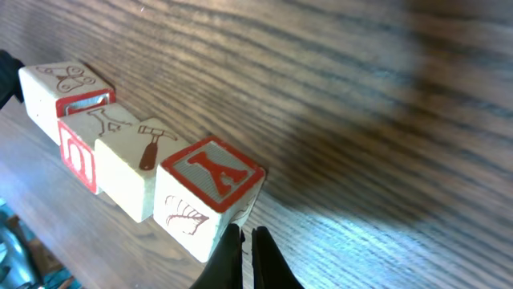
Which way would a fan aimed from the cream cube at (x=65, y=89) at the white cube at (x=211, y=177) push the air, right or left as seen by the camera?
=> Right.
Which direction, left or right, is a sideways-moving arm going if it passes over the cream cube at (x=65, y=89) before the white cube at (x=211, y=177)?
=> Right.
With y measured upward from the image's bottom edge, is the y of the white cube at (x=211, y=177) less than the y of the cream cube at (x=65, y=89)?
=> Yes.
